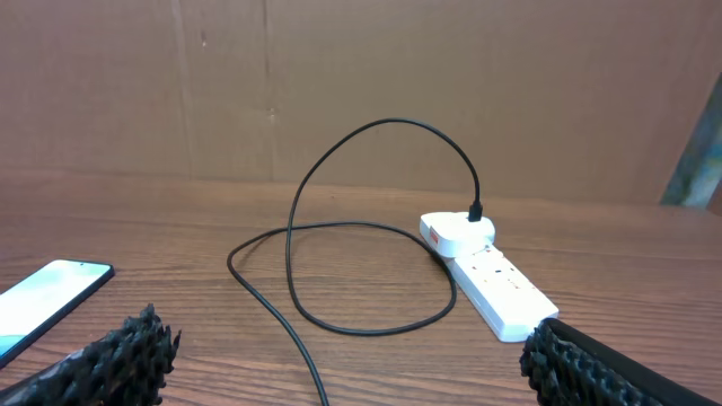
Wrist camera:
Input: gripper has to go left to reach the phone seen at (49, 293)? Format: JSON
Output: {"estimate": true}
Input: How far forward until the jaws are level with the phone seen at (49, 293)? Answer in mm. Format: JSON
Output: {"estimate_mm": 211}
